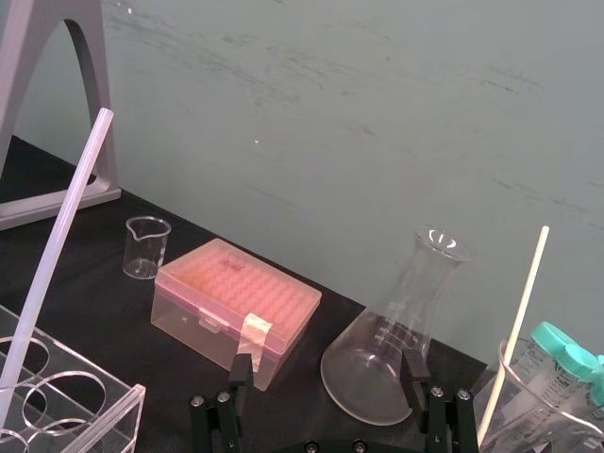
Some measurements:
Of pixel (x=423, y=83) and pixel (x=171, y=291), pixel (x=423, y=83) is higher.
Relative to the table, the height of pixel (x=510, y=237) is 7.6 cm.
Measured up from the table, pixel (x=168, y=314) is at 2.3 cm.
